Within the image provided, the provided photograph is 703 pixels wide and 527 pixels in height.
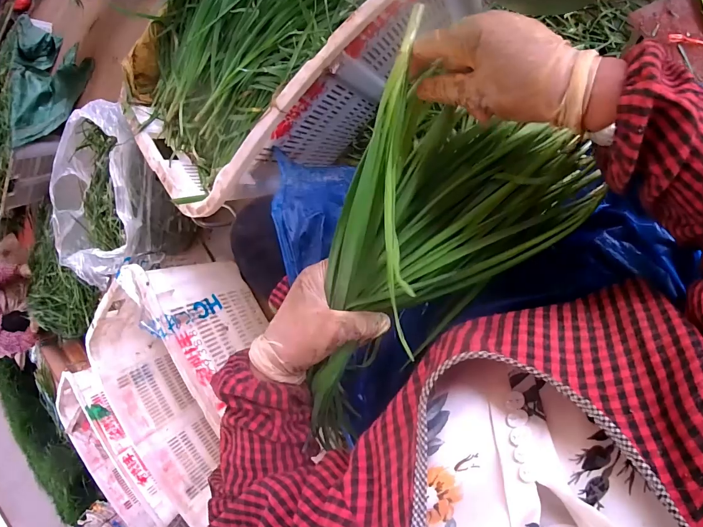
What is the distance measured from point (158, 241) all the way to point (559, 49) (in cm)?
104.6

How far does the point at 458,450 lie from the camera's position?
0.636ft

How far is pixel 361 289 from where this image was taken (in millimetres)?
305

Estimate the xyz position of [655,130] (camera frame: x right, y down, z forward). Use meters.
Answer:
(0.154, -0.078, 0.147)

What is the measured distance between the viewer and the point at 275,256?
0.451 metres

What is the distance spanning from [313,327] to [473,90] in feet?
0.688

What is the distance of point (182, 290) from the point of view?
81.5 cm

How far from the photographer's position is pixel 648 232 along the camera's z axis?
0.918 feet

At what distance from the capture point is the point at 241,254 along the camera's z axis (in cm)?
46.3

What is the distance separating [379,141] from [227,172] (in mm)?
372

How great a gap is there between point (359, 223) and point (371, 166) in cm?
4.3

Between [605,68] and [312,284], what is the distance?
26.5cm

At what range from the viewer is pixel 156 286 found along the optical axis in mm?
736

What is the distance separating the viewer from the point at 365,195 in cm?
27.3

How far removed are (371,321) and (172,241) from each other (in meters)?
0.901

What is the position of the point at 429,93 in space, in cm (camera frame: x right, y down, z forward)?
(4.9, -12.3, 25.1)

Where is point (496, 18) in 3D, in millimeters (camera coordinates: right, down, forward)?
(75, -152, 186)

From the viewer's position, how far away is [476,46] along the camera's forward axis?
194 mm
